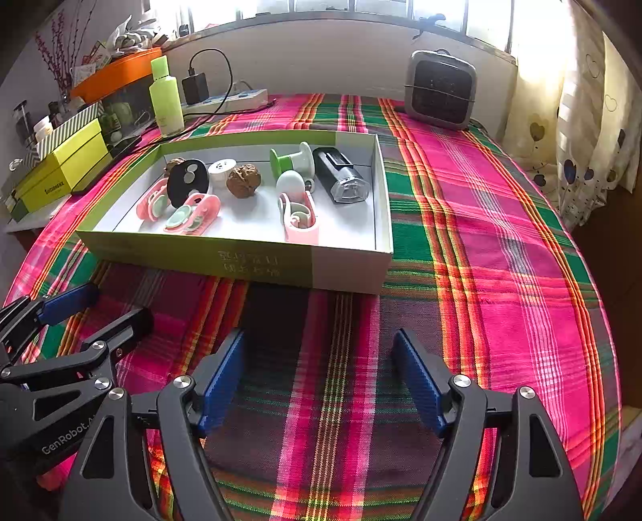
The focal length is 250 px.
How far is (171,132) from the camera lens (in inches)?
12.81

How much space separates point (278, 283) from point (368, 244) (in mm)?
63

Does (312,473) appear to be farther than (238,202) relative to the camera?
No

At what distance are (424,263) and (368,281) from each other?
0.164 feet

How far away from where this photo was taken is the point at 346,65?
1.424 ft

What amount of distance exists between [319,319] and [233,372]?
0.175ft

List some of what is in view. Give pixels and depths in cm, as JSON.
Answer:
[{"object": "shallow green box", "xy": [201, 261], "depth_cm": 13.0}, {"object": "small heater", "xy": [439, 90], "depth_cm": 27.7}, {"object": "green-and-white spool", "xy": [291, 162], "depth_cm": 18.2}, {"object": "white ball", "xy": [291, 184], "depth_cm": 16.6}, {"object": "black oval disc", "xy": [187, 182], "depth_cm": 17.5}, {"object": "green bottle", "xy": [165, 98], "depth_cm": 27.4}]

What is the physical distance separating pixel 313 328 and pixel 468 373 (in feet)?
0.29

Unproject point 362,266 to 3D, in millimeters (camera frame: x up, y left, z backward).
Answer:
(1, -21, -117)

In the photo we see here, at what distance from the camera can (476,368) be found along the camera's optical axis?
10.6 cm

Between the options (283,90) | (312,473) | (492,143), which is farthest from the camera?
(283,90)

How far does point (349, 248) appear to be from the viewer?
10.9cm

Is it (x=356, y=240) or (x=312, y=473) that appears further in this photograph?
(x=356, y=240)

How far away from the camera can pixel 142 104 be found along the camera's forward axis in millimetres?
410

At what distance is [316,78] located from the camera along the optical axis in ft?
1.54

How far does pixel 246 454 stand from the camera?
0.09 metres

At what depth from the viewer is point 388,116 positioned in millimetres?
340

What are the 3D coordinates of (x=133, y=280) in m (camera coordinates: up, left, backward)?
(-0.008, 0.137, -0.145)
